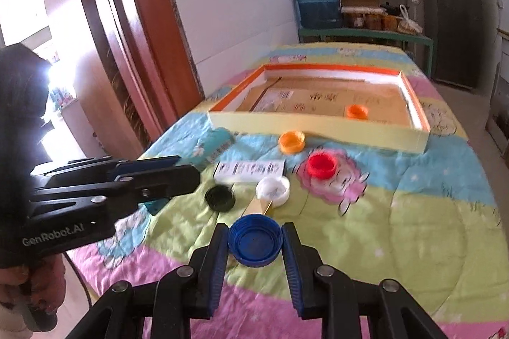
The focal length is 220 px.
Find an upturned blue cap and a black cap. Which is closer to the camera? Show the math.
Upturned blue cap: pixel (255, 239), depth ≈ 11.7 cm
Black cap: pixel (219, 197), depth ≈ 21.3 cm
Comparison: 11.7 < 21.3
Closer to the camera: upturned blue cap
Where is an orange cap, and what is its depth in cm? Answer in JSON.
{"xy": [291, 141], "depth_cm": 26.2}
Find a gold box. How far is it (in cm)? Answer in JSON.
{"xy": [257, 207], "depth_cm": 18.4}
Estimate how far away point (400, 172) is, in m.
0.196
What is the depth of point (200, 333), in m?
0.124
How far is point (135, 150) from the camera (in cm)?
59.7
